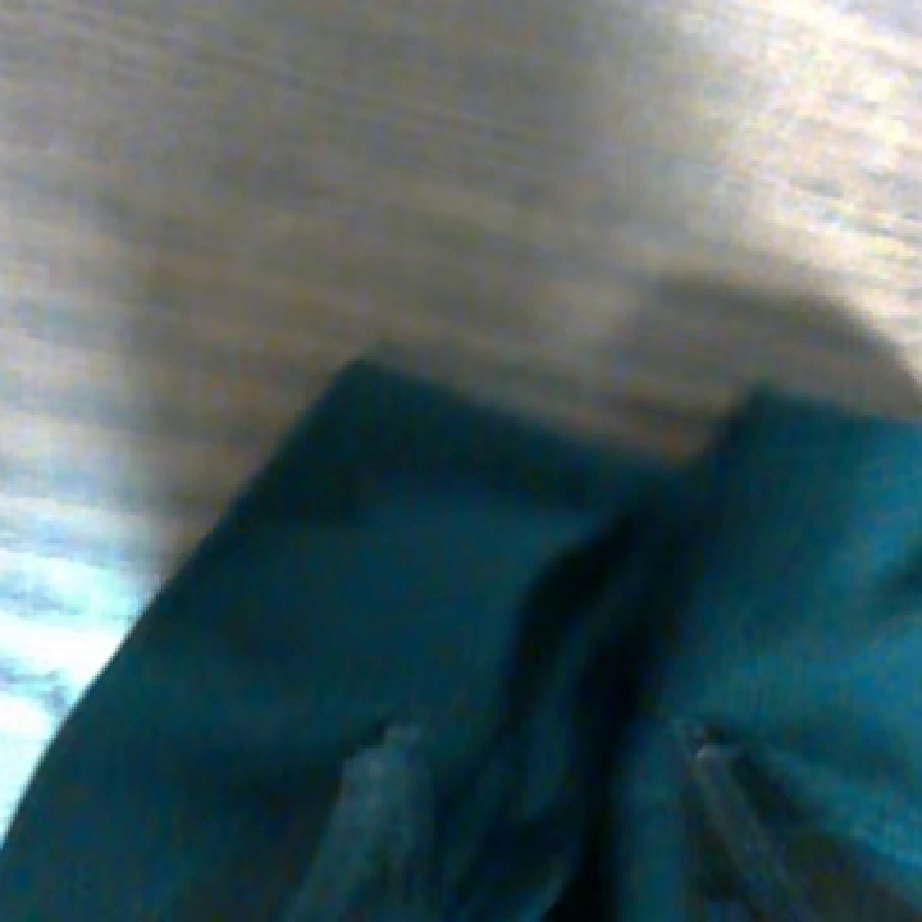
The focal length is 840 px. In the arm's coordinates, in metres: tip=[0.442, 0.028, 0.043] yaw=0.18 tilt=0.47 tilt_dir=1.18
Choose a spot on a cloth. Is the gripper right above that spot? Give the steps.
Cloth: pixel (536, 677)
Spot straight below the gripper: (468, 647)
Gap right in the picture ≈ 0.012 m
Gap up in the picture ≈ -0.007 m
Picture right, in the arm's axes = (cos(yaw), sin(yaw)) = (cos(0.18), sin(0.18)) = (0.984, 0.179)
Picture up, in the arm's axes = (-sin(yaw), cos(yaw)) = (-0.179, 0.984)
Move = gap right · picture right + gap up · picture up = 0.012 · (0.984, 0.179) + (-0.007) · (-0.179, 0.984) = (0.013, -0.005) m
Target = tip + move = (0.442, 0.028) + (0.013, -0.005) = (0.455, 0.023) m
Distance to move = √(0.013² + (-0.005)²) = 0.014 m
Lined up (within 0.02 m)? 0.014 < 0.02, so yes
